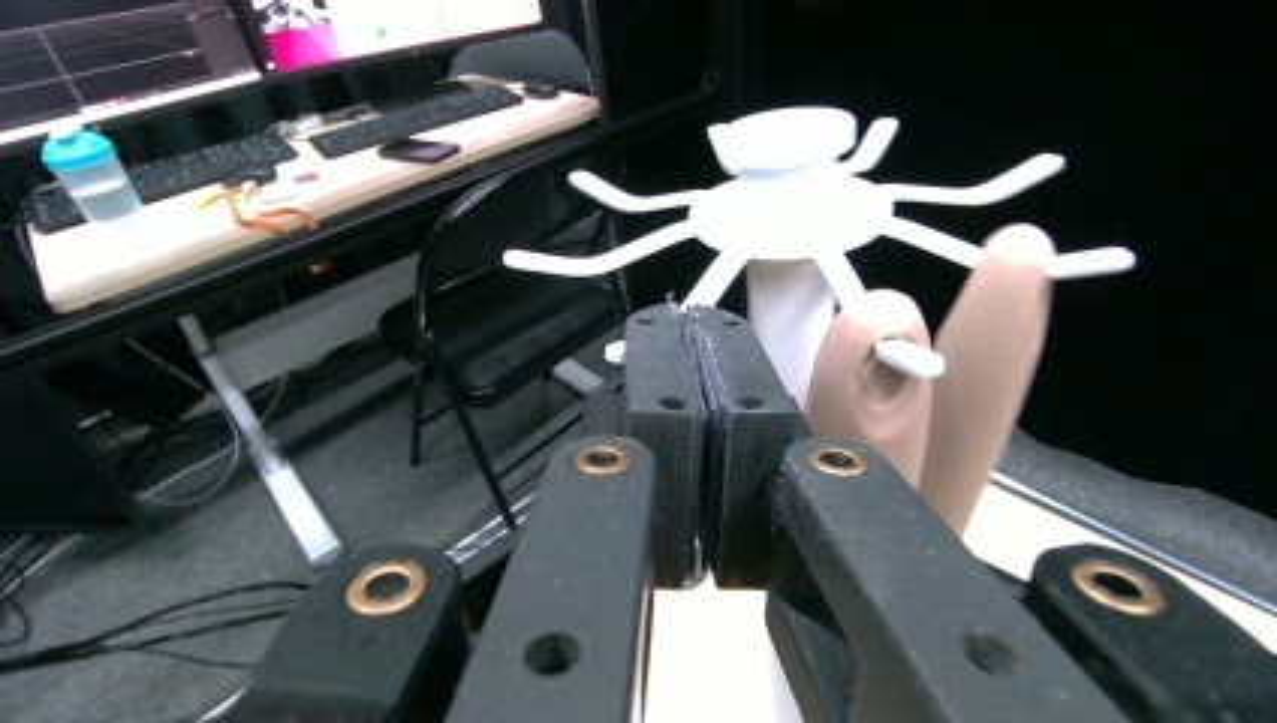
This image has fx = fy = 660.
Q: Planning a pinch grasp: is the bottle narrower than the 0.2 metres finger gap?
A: Yes
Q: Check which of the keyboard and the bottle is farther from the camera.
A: The keyboard
